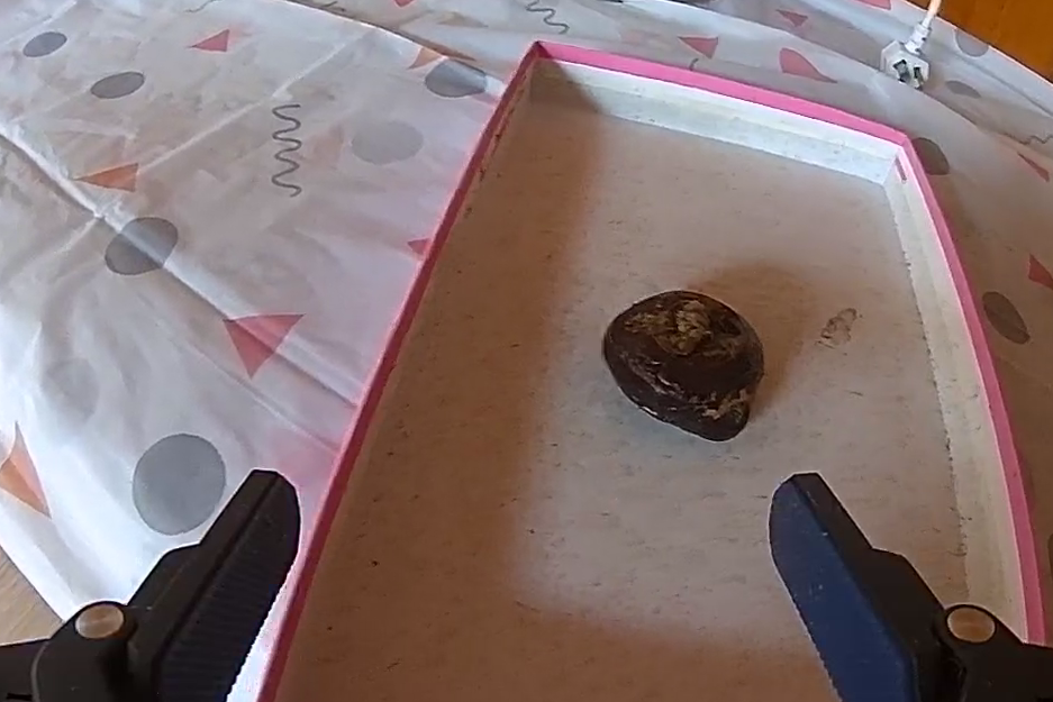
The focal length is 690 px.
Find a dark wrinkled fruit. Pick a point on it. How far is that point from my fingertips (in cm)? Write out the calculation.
Where the fingertips would meet: pixel (531, 466), depth ≈ 13.1 cm
Dark wrinkled fruit: pixel (684, 355), depth ≈ 18.6 cm
Ahead = object depth - fingertip depth = 18.6 - 13.1 = 5.5 cm
Right of the fingertips ≈ 4.2 cm
Down from the fingertips ≈ -1.6 cm
Total distance = √(ahead² + right² + down²) = √(5.5² + 4.2² + (-1.6)²) = 7.1 cm
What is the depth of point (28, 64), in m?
0.313
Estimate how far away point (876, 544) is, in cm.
17.6
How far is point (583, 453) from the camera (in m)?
0.190
